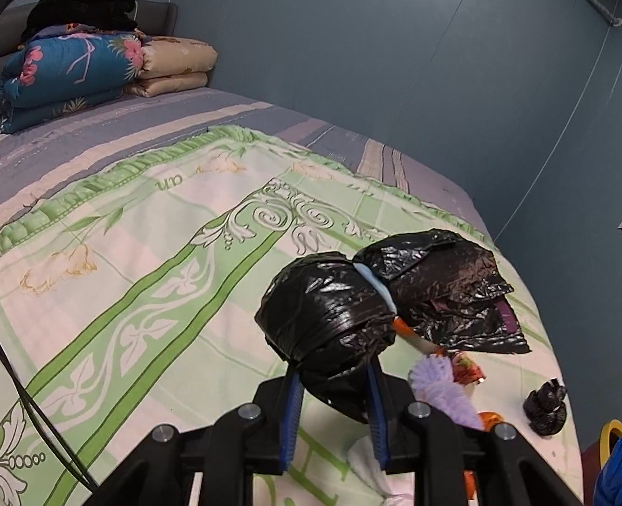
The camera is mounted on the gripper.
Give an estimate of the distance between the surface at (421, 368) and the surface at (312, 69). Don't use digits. One hundred sixty-four centimetres.
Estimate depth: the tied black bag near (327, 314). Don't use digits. Ten centimetres.
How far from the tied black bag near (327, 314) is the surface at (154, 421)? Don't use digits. Eighteen centimetres.
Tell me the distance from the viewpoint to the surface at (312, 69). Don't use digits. One hundred forty centimetres.
